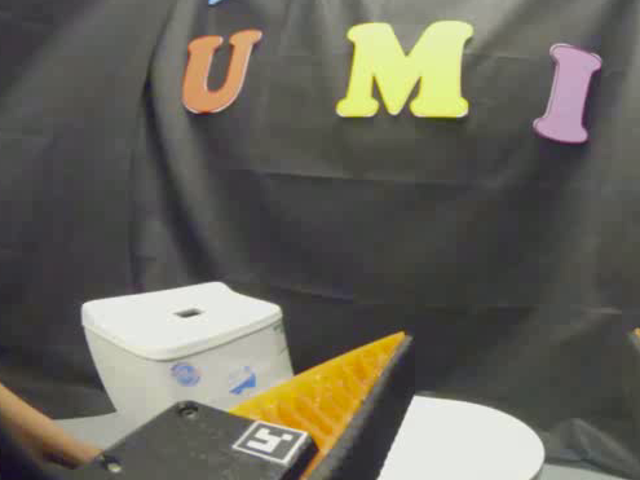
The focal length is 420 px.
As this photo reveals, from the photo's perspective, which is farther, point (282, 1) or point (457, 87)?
point (282, 1)

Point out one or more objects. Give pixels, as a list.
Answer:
- closed toilet lid (463, 453)

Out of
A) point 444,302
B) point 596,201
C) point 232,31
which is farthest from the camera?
point 232,31

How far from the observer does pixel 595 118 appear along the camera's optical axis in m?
0.898

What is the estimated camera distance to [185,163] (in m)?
1.562

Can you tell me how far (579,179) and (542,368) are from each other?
2.110 ft

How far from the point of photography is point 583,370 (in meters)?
0.953

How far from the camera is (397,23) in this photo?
1.147m

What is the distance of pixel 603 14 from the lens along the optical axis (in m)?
0.837

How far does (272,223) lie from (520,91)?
0.919m

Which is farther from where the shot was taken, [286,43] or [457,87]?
[286,43]

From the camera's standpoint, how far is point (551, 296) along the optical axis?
39.57 inches

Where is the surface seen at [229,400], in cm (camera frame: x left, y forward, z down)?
(19.8, 67.4, 31.4)

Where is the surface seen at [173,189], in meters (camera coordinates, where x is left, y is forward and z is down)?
(0.613, 1.590, -0.186)

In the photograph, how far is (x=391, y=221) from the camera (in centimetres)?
120.3

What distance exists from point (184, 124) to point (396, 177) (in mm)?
926

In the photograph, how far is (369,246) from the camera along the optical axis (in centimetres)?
124.4

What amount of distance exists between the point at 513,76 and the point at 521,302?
745 mm
